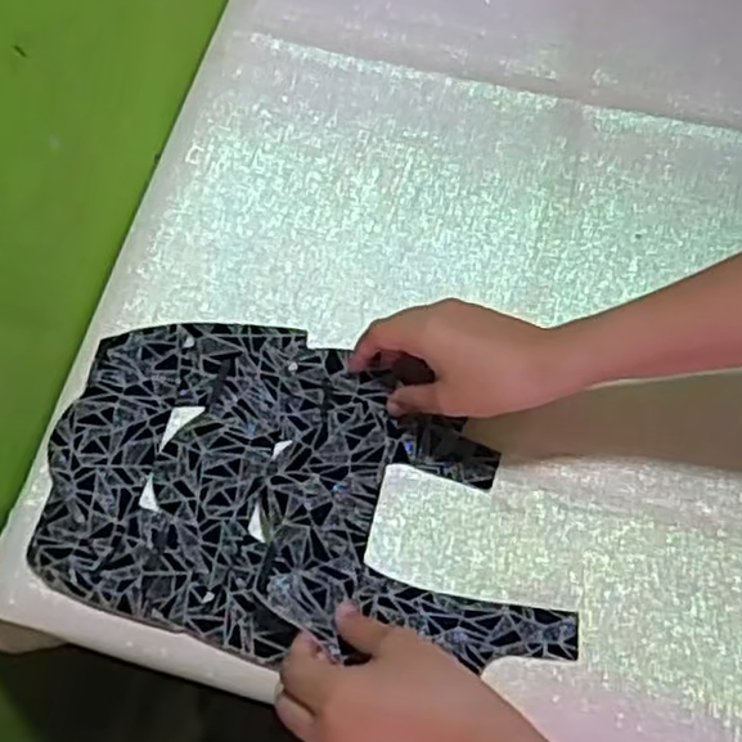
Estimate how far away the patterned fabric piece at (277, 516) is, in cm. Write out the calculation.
Edges: (46, 445), (580, 627)
Real span ≈ 33.5 cm
Span in the image = √((580 − 46)² + (627 − 445)²) = 564 px
Focal length ≈ 850 px
Depth = focal length × real span / span in the image = 850 × 33.5 / 564 = 50.5 cm
